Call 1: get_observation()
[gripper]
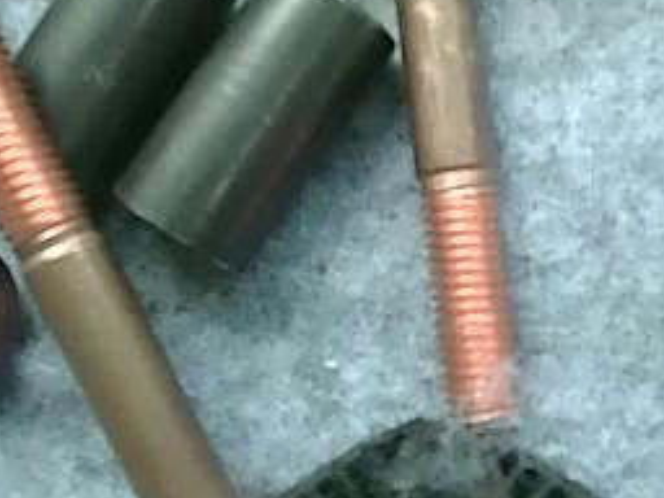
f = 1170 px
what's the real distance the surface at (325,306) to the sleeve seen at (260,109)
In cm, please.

2.6

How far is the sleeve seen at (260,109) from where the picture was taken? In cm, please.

13.9

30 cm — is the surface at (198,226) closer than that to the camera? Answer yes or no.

yes

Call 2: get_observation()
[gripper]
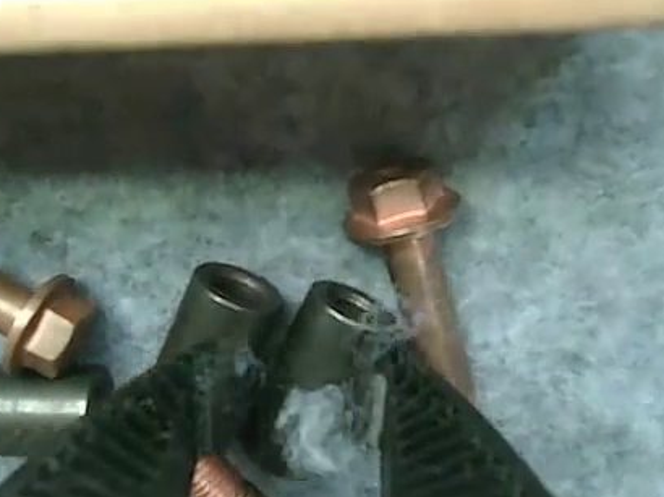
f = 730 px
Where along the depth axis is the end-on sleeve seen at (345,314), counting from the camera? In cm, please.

13.1

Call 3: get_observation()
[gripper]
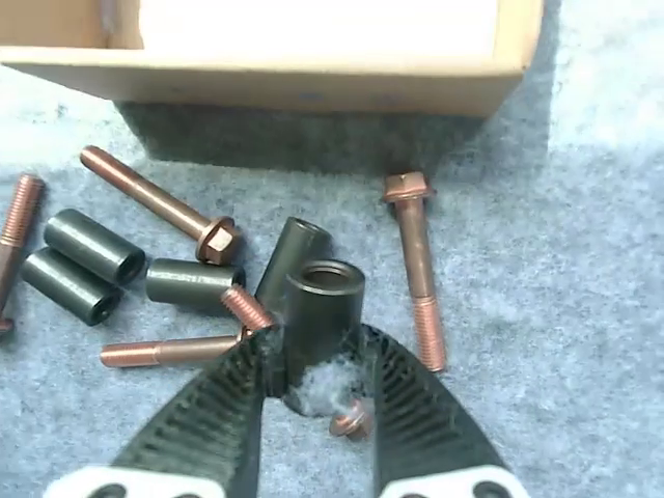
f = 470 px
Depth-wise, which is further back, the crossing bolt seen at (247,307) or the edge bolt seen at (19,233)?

edge bolt

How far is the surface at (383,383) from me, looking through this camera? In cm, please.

10.3

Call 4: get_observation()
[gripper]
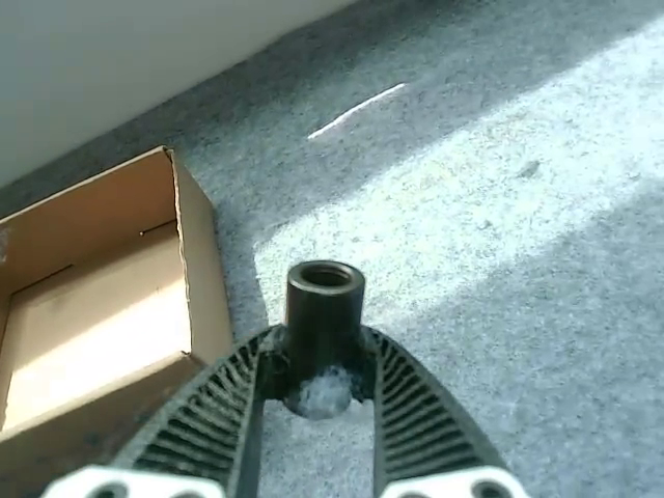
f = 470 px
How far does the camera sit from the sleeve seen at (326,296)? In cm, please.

10.1

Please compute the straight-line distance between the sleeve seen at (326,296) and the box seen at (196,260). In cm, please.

15.5

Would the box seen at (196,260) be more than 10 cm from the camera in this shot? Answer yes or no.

yes

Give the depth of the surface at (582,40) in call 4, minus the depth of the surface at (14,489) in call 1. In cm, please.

16.1

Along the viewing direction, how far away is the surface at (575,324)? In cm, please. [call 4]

20.4

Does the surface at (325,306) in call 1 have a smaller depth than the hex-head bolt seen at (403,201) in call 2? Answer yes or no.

no

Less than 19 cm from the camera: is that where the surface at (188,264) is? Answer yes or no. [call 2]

yes

